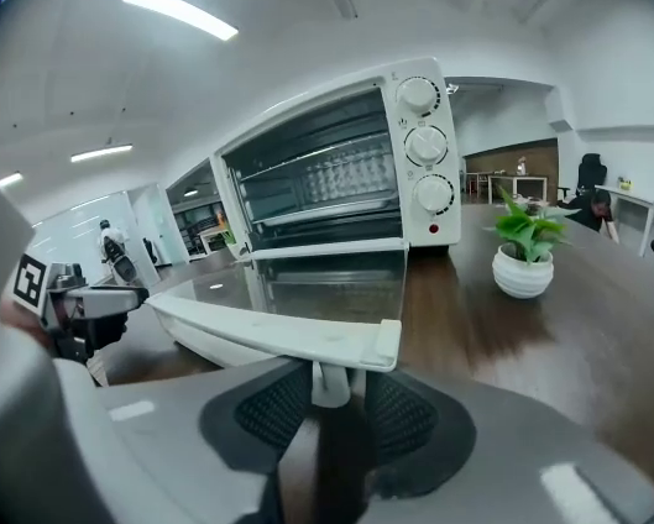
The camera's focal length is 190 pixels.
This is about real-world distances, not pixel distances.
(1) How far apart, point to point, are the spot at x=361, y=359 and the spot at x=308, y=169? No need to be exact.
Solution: 21 in
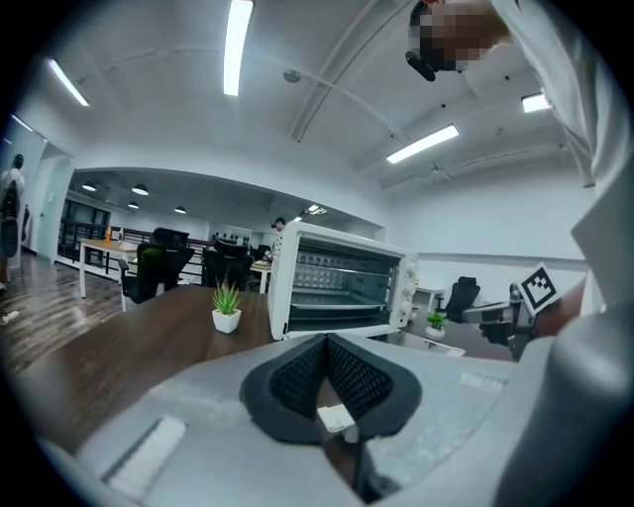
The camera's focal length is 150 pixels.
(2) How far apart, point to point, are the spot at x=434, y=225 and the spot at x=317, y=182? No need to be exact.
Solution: 101 in
